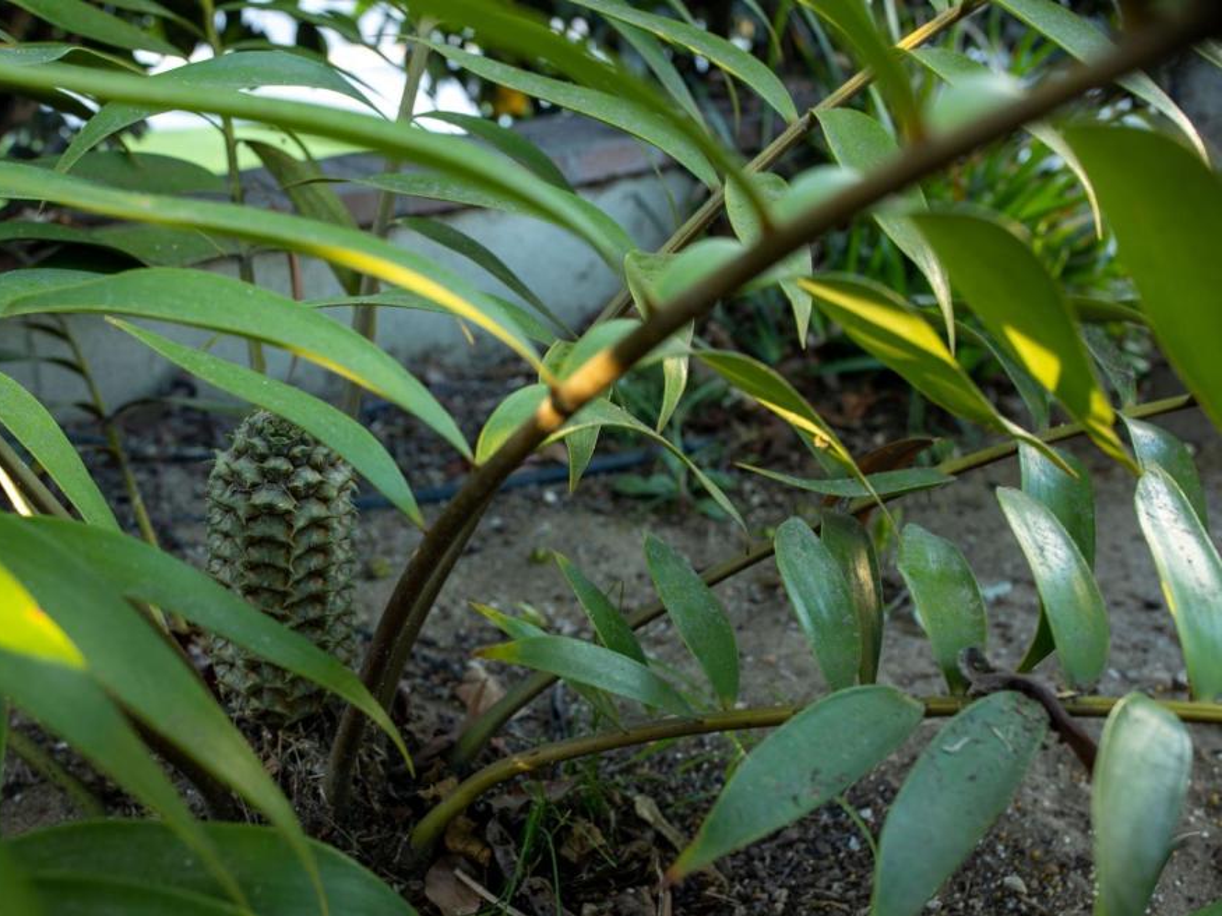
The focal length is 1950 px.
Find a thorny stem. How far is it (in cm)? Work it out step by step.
Pixel: (757, 555)
Endpoints: (448, 756), (1186, 395)
Size in the image = sqrt((1186 - 448)^2 + (756 - 395)^2) = 822 px
True size ≈ 47.7 cm
Distance = focal length * true size / size in the image = 1950 * 47.7 / 822 = 113.2 cm
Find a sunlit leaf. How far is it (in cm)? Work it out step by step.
Pixel: (1025, 314)
Endpoints: (939, 212), (1130, 464)
Size in the image = sqrt((1130 - 939)^2 + (464 - 212)^2) = 316 px
True size ≈ 12.2 cm
Distance = focal length * true size / size in the image = 1950 * 12.2 / 316 = 75.3 cm
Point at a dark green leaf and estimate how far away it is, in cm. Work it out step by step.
Pixel: (292, 411)
Endpoints: (109, 319), (422, 514)
Size in the image = sqrt((422 - 109)^2 + (514 - 319)^2) = 369 px
True size ≈ 16.0 cm
Distance = focal length * true size / size in the image = 1950 * 16.0 / 369 = 84.6 cm
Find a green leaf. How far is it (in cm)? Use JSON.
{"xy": [161, 212], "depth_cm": 70.9}
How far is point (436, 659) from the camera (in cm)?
150.3
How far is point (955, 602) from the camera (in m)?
0.92
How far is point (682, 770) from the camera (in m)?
1.33
